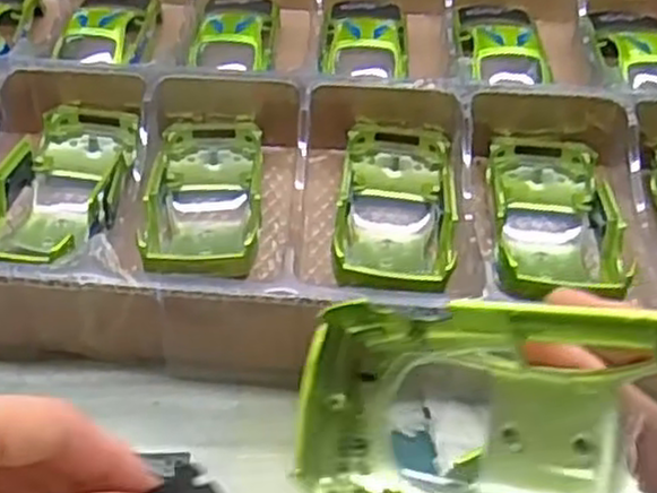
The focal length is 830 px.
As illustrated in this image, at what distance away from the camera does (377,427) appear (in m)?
0.23

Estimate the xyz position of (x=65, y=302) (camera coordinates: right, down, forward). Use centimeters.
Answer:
(-10.8, 2.3, 32.9)

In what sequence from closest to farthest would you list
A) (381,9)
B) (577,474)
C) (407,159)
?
(577,474) → (407,159) → (381,9)

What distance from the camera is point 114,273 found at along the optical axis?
32.8 cm

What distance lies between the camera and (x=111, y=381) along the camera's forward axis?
13.82 inches

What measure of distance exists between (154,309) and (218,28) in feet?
0.72

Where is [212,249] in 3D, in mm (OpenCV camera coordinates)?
(-57, 1, 397)

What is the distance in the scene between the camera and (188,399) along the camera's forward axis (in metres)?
0.34

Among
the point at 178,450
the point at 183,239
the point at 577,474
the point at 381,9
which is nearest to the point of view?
the point at 577,474

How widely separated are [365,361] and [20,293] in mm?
165

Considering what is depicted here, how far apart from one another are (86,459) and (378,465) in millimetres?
79

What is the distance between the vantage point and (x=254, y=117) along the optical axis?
447 millimetres

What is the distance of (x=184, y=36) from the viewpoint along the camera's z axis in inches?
19.69

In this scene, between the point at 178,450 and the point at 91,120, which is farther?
the point at 91,120

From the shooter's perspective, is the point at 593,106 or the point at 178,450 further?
the point at 593,106

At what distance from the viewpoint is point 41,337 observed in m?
0.35

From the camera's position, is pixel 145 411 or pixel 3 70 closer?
pixel 145 411

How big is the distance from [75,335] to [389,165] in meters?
0.19

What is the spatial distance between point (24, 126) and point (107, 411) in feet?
0.62

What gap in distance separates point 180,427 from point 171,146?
169mm

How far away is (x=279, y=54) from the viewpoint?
0.54 m

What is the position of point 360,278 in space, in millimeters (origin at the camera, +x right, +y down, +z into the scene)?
(13, 13, 343)

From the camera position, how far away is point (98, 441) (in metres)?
0.22
